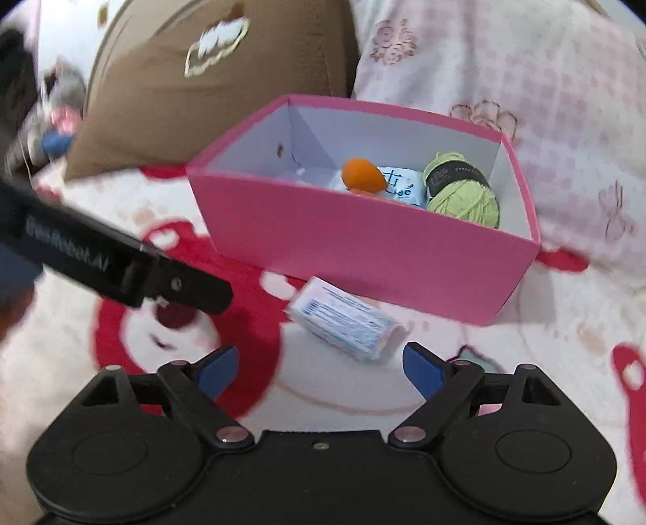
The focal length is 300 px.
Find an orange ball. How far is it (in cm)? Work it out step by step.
Position in the image: (361, 176)
Endpoints: (341, 173), (384, 178)
Apparent size = √((384 - 341)² + (178 - 173)²) = 43 px
True size ≈ 4.9 cm
Depth = focal length × true size / apparent size = 300 × 4.9 / 43 = 34.2 cm
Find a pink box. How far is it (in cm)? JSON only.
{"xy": [363, 246], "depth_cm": 22.5}
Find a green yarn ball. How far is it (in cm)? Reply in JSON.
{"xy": [464, 194], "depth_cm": 26.2}
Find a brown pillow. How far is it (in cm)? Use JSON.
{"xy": [202, 81], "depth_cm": 38.0}
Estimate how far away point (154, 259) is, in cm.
10.8
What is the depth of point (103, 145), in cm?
43.4
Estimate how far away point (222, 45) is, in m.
0.350
